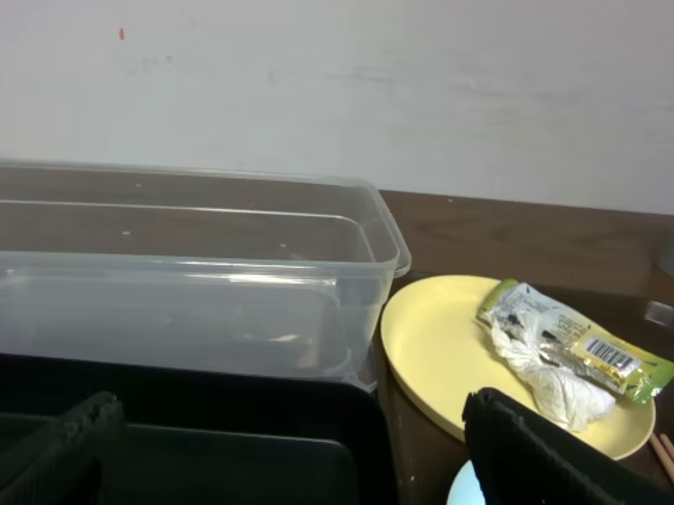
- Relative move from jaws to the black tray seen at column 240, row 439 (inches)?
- Left by 1.2 in, down by 5.8 in, forward by 4.9 in
